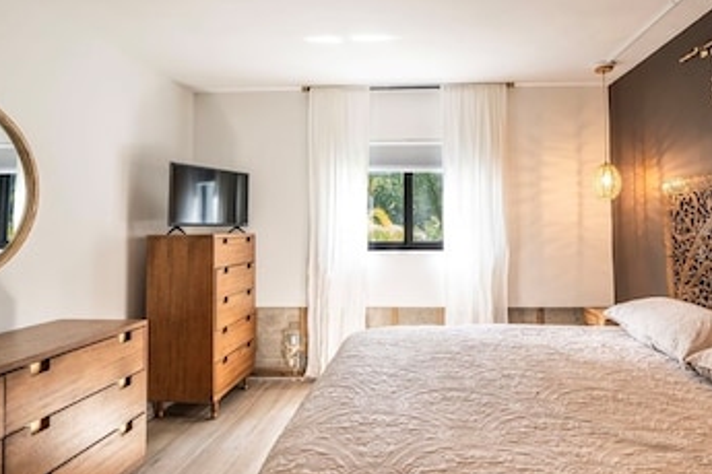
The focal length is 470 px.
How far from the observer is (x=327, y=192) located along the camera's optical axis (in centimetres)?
405

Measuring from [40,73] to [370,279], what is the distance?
2.68 meters

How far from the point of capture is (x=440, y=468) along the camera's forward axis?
1213mm

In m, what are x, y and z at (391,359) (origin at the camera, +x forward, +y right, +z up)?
(2.18, 0.18, -0.55)

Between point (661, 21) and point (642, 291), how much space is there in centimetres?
186

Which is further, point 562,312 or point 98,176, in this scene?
point 562,312

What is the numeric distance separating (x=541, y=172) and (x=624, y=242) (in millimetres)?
863

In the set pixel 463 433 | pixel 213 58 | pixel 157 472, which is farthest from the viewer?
pixel 213 58

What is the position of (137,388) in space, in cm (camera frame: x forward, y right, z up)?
(255, -107, -74)

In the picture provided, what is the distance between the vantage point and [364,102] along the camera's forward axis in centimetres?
396

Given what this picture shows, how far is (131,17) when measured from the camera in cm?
275

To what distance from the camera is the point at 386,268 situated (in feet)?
13.5

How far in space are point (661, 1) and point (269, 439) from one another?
3458 mm

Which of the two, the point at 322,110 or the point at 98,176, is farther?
the point at 322,110

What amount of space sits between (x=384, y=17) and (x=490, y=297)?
2.35 m

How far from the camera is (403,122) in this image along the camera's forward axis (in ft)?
13.3

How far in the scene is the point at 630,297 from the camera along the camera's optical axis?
3.44 metres

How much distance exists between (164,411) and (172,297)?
0.83 meters

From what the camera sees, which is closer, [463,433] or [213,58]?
[463,433]

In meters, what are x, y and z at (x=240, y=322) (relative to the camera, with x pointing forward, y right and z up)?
(3.87, -0.87, -0.65)

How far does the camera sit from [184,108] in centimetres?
412

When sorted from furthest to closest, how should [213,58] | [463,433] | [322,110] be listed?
[322,110], [213,58], [463,433]

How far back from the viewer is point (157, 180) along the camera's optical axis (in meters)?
3.79
